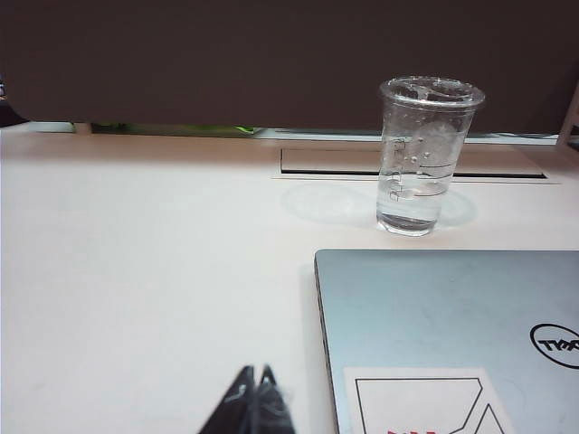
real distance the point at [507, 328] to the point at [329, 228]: 20 cm
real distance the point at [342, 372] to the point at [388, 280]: 10 cm
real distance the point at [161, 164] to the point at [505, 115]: 54 cm
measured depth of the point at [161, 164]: 58 cm
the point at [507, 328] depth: 30 cm
